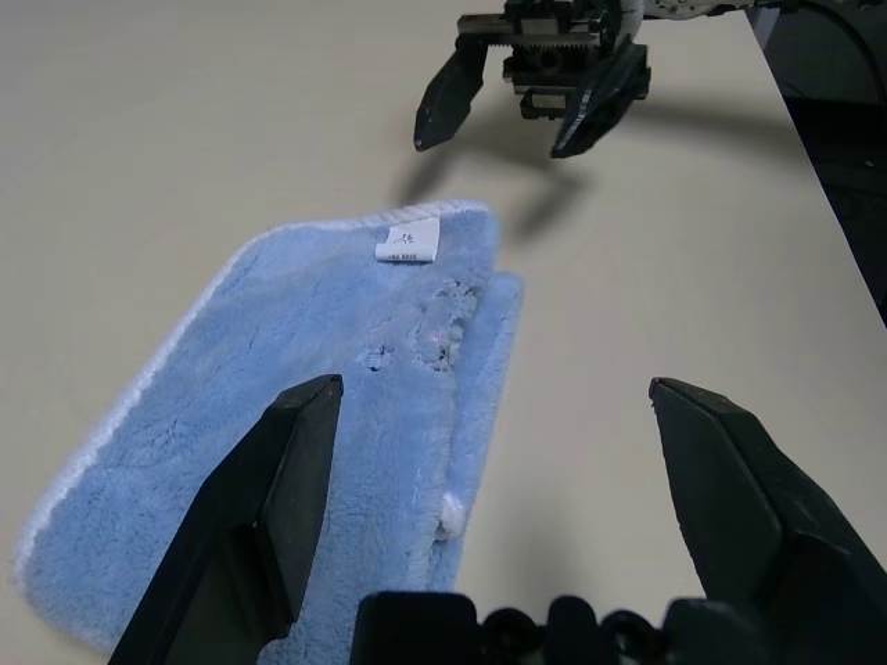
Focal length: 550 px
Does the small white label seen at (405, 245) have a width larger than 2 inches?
no
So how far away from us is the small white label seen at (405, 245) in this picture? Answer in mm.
263
